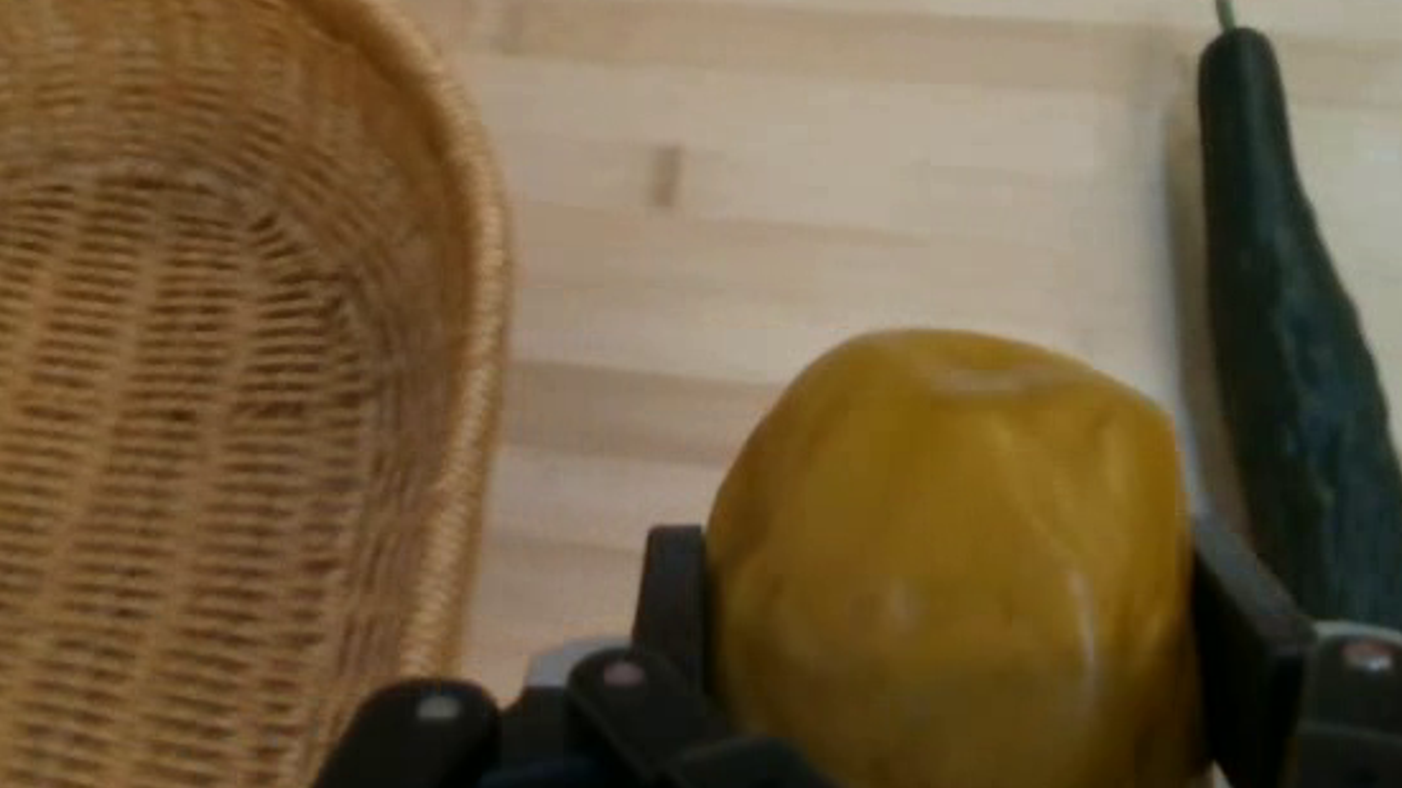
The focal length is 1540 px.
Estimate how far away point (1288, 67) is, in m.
0.420
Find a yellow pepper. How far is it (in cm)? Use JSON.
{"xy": [952, 569], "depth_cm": 14.8}
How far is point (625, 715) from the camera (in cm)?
12.7
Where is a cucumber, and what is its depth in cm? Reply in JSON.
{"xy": [1306, 383], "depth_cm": 34.1}
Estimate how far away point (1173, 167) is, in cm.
41.3
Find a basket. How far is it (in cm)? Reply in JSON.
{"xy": [108, 457], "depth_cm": 39.9}
